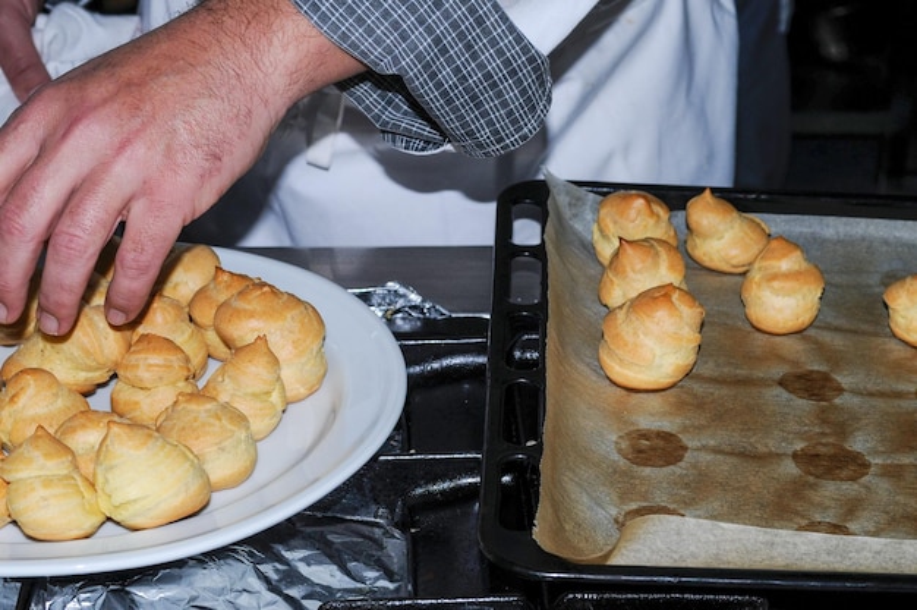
Distance of the golden brown pastry at (279, 332) from the lens? Measure in centimeters. Answer: Roughly 78.8 cm.
Roughly how long would you say the golden brown pastry at (279, 332) is? Measure in centimeters. Answer: Roughly 5.2 cm.
